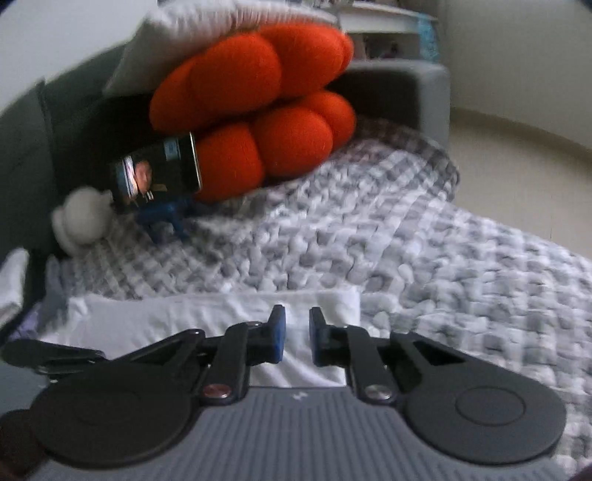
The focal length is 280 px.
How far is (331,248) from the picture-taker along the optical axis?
0.816 feet

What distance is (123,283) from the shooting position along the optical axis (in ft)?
1.028

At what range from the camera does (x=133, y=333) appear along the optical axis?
22.5 cm

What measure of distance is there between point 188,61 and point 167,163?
16.3 cm

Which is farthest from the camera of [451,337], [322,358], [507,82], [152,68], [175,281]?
[507,82]

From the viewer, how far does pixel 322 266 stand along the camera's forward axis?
237mm

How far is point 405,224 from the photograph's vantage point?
10.35 inches

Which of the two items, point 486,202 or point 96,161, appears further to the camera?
point 486,202

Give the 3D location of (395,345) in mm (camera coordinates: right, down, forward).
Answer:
(31, 31, 79)

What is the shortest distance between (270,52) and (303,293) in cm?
29.4

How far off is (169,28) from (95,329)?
38.7 cm

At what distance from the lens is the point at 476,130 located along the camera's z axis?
1.324m

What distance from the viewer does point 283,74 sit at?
31.9 centimetres

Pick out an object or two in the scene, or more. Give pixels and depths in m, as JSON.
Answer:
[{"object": "small white plush", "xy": [81, 218], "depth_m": 0.393}, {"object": "garment", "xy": [178, 318], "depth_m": 0.221}]

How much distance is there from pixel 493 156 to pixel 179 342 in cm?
151.9

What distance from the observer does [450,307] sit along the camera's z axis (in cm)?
18.8

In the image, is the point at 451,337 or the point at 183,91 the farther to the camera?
the point at 183,91

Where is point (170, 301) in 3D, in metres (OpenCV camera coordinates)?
(-0.123, 0.053, 0.242)
